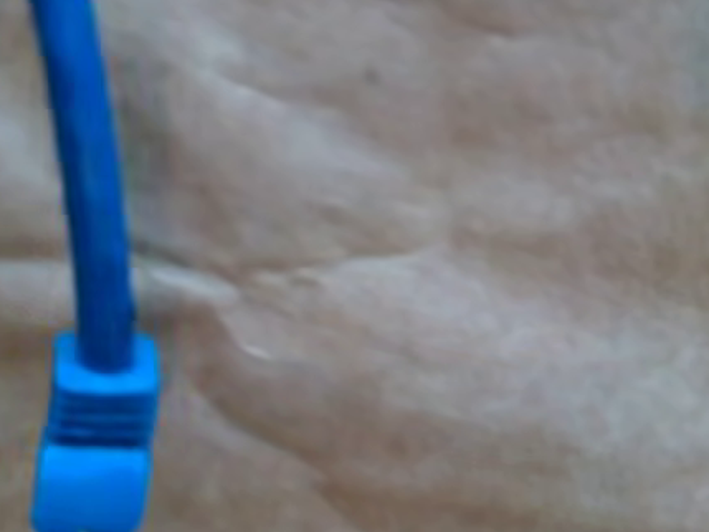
**Question:** Checking: how far is the point at column 25, row 88 from my camera right now? In cm, please. Round it. Answer in JSON.
**Answer:** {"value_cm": 12}

**Question:** Checking: how far is the point at column 407, row 95 from my camera right now? In cm, please. Round it. Answer in JSON.
**Answer:** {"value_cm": 12}

**Question:** Checking: how far is the point at column 83, row 461 from my camera right now? In cm, please. Round it. Answer in JSON.
**Answer:** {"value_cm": 12}

